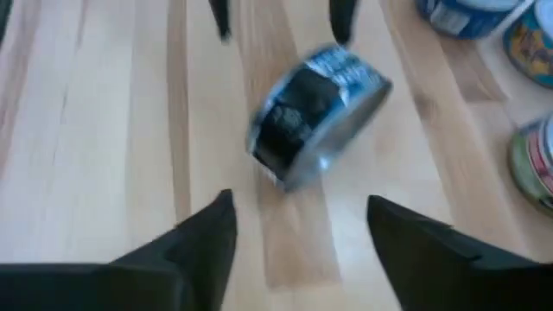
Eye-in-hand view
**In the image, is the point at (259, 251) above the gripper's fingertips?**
no

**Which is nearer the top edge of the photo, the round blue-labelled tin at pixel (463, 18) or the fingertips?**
the round blue-labelled tin at pixel (463, 18)

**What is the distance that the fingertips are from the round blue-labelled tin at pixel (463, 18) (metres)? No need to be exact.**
0.24

